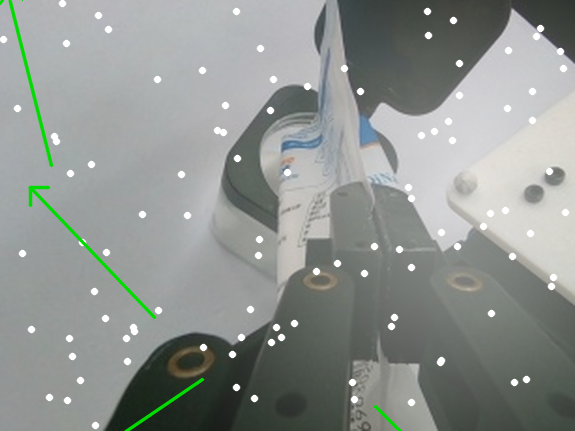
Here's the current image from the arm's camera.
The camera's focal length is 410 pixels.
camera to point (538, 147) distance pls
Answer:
Approximately 12.6 cm
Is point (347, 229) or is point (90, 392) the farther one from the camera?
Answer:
Point (90, 392)
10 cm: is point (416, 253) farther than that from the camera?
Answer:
No
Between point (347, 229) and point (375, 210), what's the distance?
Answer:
Approximately 1.5 cm
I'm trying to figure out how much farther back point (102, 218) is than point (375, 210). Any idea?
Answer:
Approximately 14.0 cm
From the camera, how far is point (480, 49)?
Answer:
Approximately 17.0 cm
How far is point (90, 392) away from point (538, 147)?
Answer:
Approximately 22.2 cm
